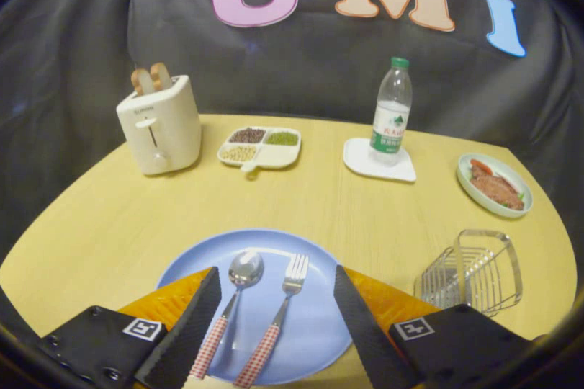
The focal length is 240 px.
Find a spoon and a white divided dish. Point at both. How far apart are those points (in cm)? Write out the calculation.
Spoon: pixel (245, 269), depth ≈ 25.1 cm
White divided dish: pixel (274, 155), depth ≈ 44.3 cm
Gap across the image ≈ 17.0 cm
Depth gap = 44.3 − 25.1 = 19.2 cm
Distance = √(gap across the image² + depth gap²) = √(17.0² + 19.2²) = 25.6 cm
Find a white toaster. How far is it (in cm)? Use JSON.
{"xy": [159, 116], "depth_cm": 34.6}
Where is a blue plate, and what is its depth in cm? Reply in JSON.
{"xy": [312, 343], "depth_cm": 17.6}
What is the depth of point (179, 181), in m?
0.409
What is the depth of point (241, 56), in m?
0.582
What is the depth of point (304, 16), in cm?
47.4
